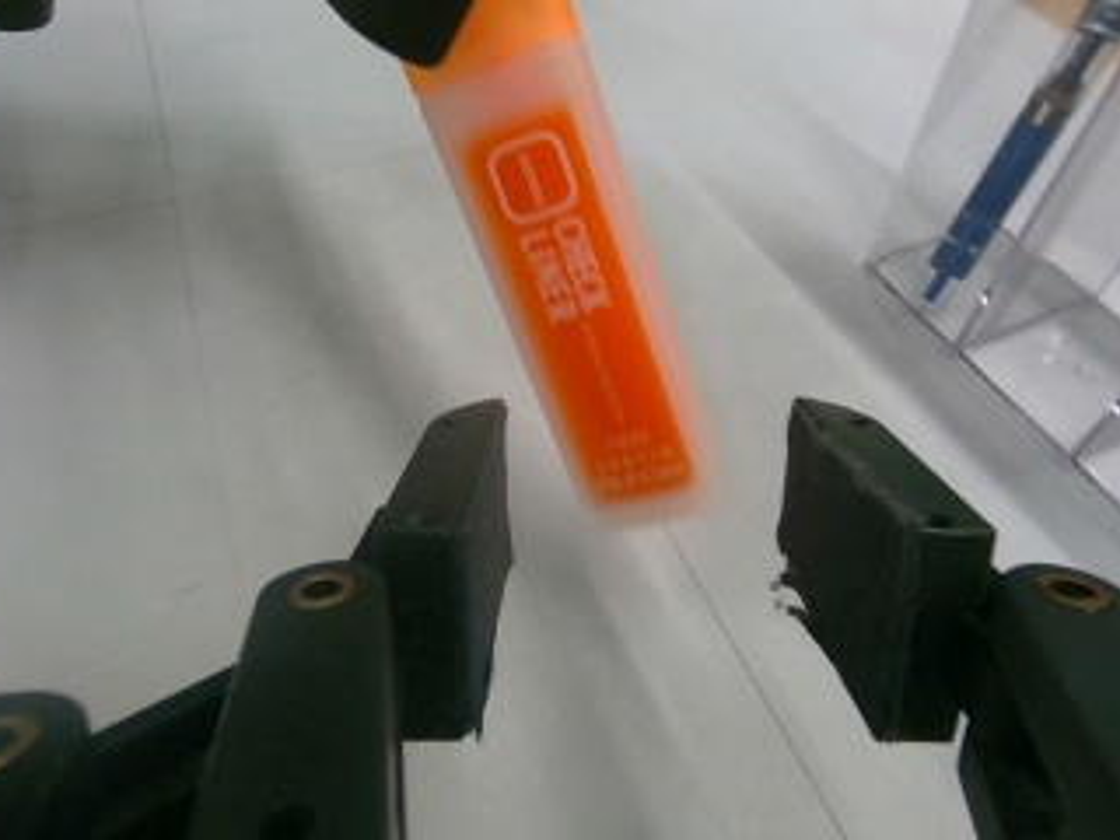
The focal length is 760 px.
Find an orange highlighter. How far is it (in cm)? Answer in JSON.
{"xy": [512, 96], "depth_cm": 10.9}
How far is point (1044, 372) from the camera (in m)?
0.21
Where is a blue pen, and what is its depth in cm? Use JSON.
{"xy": [1062, 89], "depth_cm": 16.4}
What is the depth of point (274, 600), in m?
0.07
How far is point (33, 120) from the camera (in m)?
0.27
